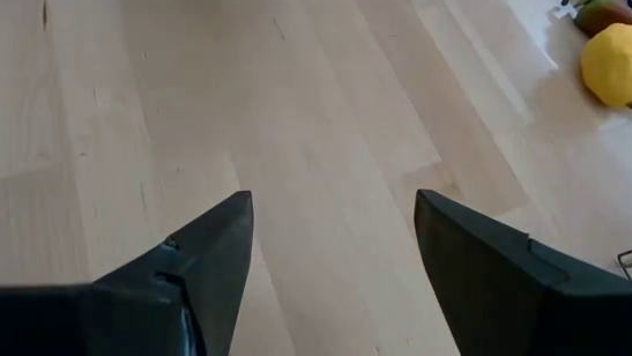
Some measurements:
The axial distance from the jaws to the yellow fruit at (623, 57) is 18.7 cm.
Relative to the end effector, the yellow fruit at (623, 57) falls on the right.
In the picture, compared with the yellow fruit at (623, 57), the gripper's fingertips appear lower.
